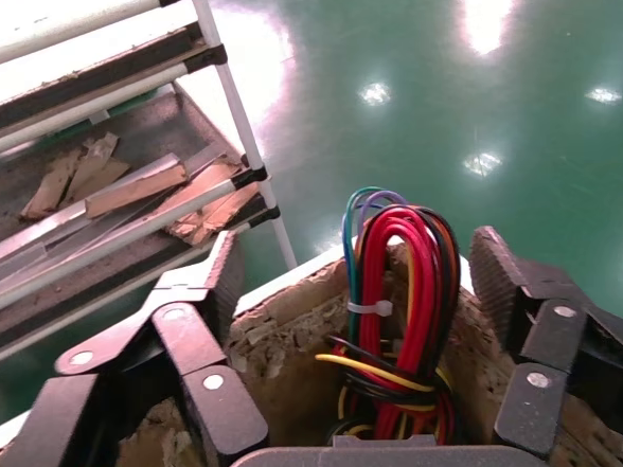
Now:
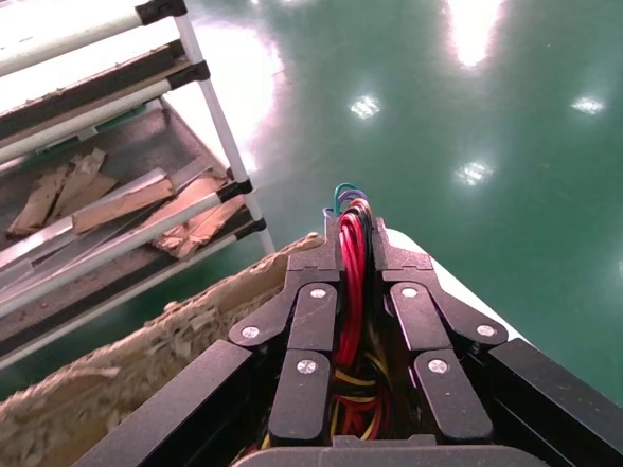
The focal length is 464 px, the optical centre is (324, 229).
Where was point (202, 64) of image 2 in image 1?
[220, 47]
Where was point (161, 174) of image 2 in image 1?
[174, 159]
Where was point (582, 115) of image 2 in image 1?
[600, 106]
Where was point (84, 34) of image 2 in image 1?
[101, 15]
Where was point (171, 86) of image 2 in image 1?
[187, 70]
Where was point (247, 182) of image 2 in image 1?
[262, 169]
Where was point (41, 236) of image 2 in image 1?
[55, 220]
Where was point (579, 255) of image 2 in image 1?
[594, 249]
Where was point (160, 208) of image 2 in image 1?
[173, 193]
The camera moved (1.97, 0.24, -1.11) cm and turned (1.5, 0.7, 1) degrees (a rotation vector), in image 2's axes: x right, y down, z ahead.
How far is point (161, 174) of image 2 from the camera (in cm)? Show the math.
Same point in image 1: (174, 159)
Lens distortion: small
With the camera's turn undone = (174, 159) rotated by (-1.5, -0.7, -1) degrees = (167, 174)
Shift in x = 167 - 161 = 6 px, too small to triangulate
Estimated depth ≈ 121.1 cm
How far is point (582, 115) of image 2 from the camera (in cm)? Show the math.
Same point in image 1: (600, 106)
Lens distortion: small
With the camera's turn undone = (600, 106) rotated by (-1.5, -0.7, -1) degrees = (589, 115)
Shift in x = 589 - 582 = 7 px, too small to triangulate
Estimated depth ≈ 174.6 cm
